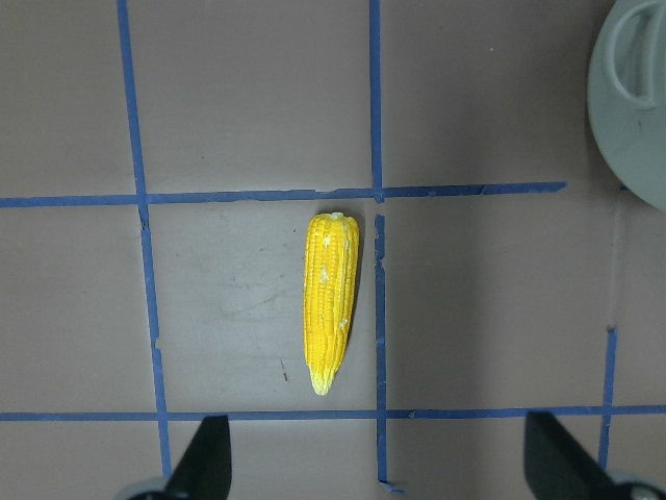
Is the robot's tool lined up with the corn seen at column 331, row 240, allowing 0.8 in of error? (yes/no)
=> No
How far ahead of your fingertips is the corn seen at column 331, row 240, counting only the way the gripper faces, in inches?
=> 11.1
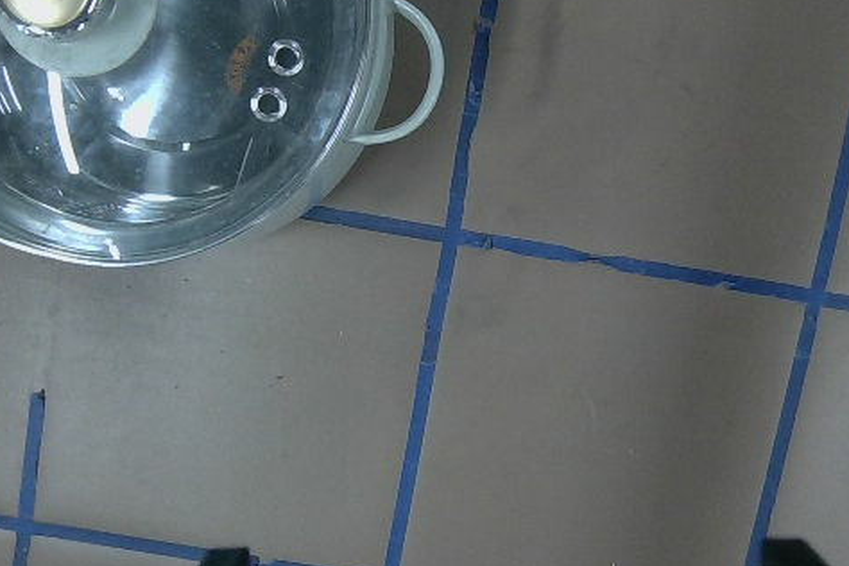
How far ahead of your fingertips is the lid seen at column 119, row 18, counting only the way the gripper faces, in inches?
=> 7.5
